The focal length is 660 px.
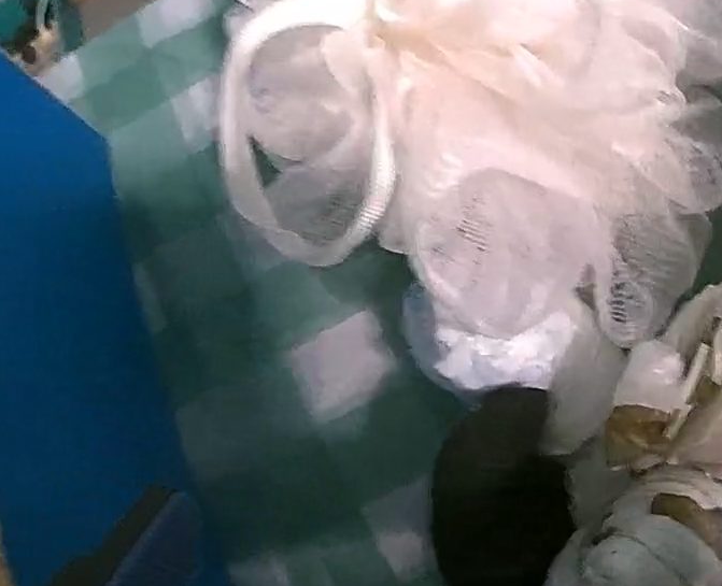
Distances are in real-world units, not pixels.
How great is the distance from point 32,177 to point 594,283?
0.560 ft

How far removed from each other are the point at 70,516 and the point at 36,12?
1246mm

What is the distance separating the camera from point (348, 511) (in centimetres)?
21.7

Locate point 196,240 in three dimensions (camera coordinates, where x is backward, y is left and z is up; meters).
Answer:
(-0.250, 0.064, 0.020)

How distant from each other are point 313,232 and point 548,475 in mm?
96

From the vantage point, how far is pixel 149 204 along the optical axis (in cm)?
25.7

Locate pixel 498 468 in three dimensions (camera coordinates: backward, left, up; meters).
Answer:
(-0.178, -0.038, -0.050)

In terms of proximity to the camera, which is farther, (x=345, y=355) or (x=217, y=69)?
(x=217, y=69)

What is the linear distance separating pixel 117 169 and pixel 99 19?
1109 mm

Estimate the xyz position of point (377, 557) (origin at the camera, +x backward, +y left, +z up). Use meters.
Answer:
(-0.212, -0.004, -0.090)

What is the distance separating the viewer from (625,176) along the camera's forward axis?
0.497ft

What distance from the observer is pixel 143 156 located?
0.262 metres

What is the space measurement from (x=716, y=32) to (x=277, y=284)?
0.168m

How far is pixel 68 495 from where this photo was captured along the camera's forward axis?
0.486 ft

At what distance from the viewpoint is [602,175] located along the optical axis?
5.92 inches

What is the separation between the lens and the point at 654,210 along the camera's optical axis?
0.157 m

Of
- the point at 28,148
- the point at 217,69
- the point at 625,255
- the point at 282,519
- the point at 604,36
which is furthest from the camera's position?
the point at 217,69

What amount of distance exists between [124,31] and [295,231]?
0.178 meters

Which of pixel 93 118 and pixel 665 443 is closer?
pixel 665 443

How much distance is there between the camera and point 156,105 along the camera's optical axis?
267 mm

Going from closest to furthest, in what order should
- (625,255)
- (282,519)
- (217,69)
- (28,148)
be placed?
1. (625,255)
2. (28,148)
3. (282,519)
4. (217,69)

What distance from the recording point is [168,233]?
0.252 meters

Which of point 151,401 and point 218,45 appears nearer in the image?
point 151,401
